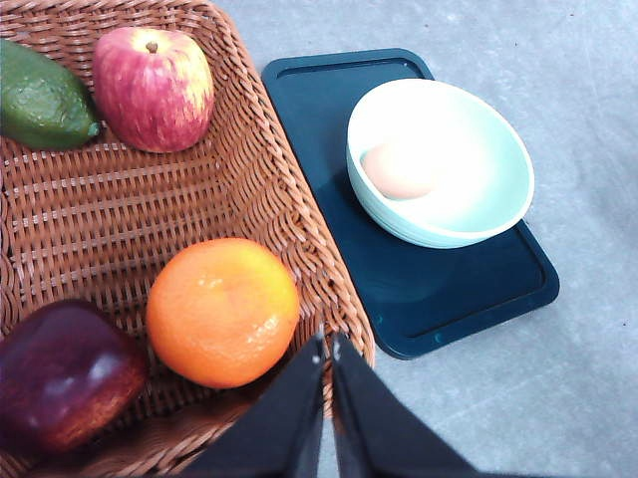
1. Which is further off, the red apple at (153, 88) or the dark purple fruit at (60, 374)?
the red apple
2. Guess how far the green avocado at (40, 99) is from the lens.
around 25.9 cm
3. What depth would a depth sensor at the camera report for the egg at (399, 171)?
around 33.0 cm
